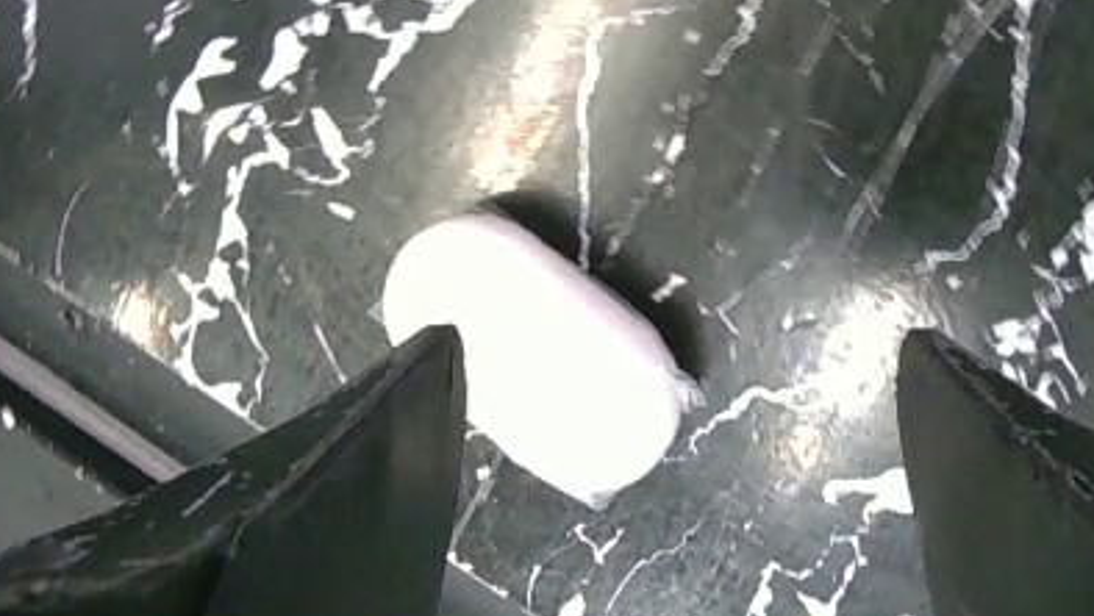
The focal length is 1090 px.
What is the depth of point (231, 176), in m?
0.251
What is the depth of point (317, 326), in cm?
25.4
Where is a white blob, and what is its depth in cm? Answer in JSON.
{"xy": [578, 392], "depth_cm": 21.6}
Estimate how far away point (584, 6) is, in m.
0.218
